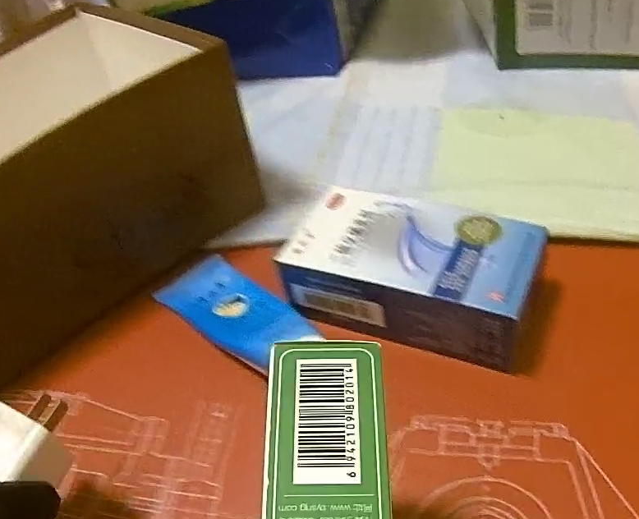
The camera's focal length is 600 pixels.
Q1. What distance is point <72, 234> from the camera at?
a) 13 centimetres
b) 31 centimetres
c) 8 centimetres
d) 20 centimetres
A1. b) 31 centimetres

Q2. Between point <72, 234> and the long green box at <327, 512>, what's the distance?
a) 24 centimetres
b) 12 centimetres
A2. a) 24 centimetres

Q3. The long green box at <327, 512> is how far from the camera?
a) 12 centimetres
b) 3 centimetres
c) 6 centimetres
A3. a) 12 centimetres

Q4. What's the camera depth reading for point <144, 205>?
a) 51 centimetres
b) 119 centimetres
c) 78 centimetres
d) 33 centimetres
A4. d) 33 centimetres

